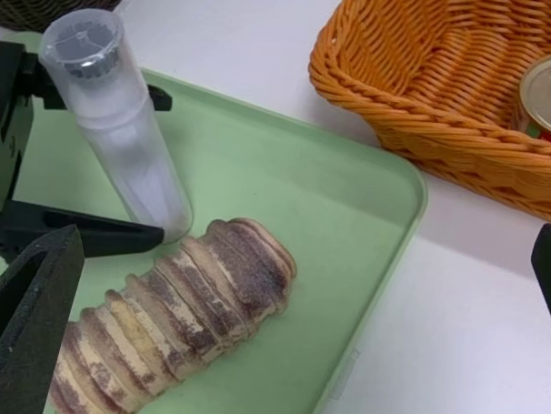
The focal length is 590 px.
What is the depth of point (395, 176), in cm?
38.3
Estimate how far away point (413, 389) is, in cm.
31.9
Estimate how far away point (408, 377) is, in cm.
32.3
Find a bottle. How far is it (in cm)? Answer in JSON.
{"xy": [86, 55], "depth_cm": 25.6}
